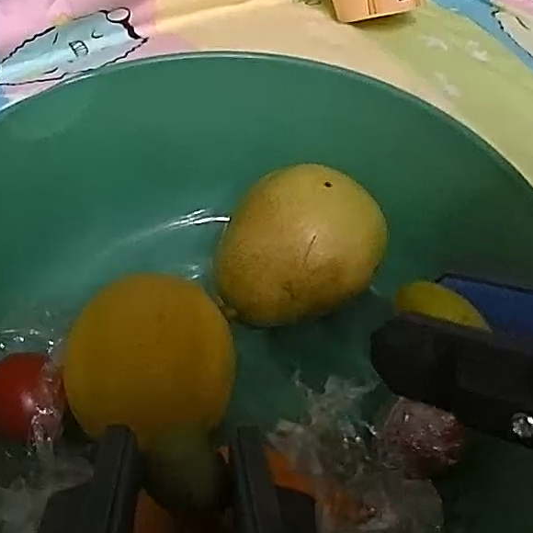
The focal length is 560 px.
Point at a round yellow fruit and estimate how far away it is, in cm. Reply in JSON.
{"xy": [147, 355], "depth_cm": 15.8}
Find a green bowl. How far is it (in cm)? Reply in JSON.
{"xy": [117, 173], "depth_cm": 21.0}
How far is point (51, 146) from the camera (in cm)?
19.1
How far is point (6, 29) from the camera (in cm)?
32.7
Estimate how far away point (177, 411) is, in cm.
15.6
